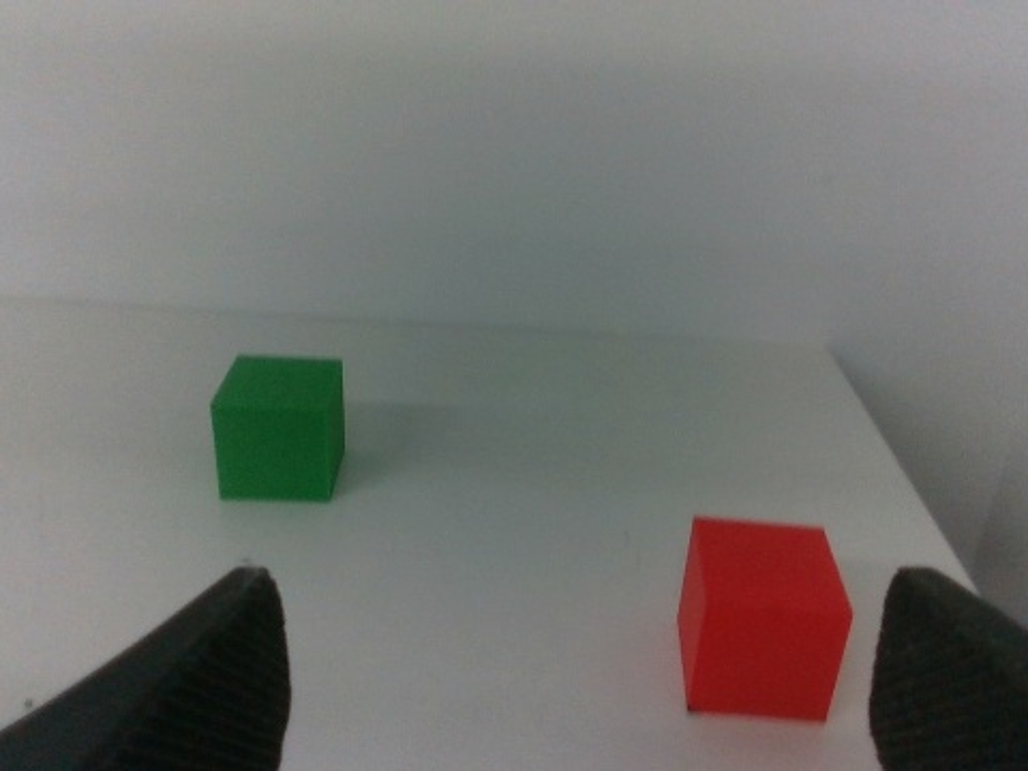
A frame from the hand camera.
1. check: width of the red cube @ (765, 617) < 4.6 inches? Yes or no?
Yes.
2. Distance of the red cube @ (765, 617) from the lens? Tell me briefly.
Around 13.1 inches.
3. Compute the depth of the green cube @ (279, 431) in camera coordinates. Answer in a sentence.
It's 17.2 inches away.
